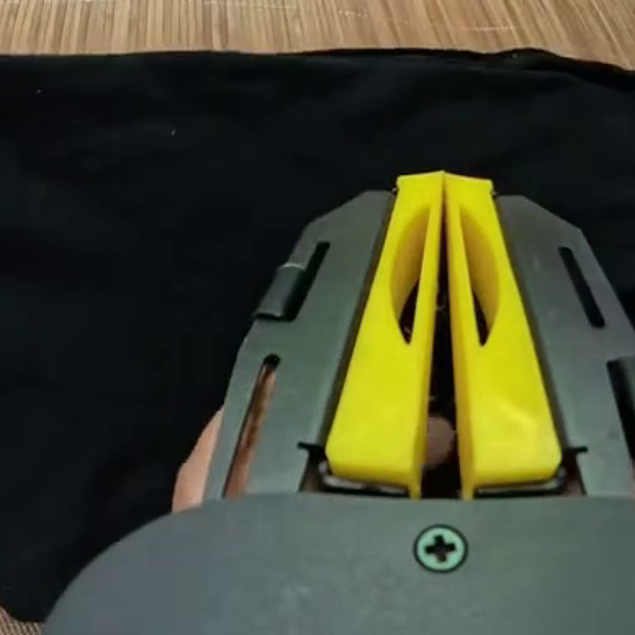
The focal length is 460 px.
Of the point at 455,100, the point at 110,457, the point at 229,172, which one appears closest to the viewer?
the point at 110,457

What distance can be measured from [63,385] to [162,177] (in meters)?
0.073

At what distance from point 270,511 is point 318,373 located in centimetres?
2.5

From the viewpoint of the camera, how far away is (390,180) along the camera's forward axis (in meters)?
0.176

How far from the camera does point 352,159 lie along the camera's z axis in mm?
173

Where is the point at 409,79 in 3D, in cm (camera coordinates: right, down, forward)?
(3.9, -10.5, 18.5)

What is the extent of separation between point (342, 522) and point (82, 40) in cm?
19.4

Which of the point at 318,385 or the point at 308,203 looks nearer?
the point at 318,385

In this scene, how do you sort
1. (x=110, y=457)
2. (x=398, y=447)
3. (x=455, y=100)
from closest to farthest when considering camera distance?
(x=398, y=447) < (x=110, y=457) < (x=455, y=100)

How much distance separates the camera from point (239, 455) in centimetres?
7.5

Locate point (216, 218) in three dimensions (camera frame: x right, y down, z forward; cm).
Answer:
(-3.4, -3.2, 15.4)

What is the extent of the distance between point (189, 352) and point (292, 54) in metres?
0.122

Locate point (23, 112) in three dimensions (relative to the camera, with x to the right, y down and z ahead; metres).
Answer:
(-0.106, -0.061, 0.137)

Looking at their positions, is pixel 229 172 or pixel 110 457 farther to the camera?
pixel 229 172

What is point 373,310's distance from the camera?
0.086 metres

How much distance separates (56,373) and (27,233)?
43mm

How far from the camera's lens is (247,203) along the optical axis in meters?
0.158

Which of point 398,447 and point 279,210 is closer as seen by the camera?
point 398,447

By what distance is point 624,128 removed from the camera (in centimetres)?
21.8

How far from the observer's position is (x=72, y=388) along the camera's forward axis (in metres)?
0.133

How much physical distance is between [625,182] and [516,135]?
7.7cm

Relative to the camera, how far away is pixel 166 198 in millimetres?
150

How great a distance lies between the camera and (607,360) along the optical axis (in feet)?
0.225
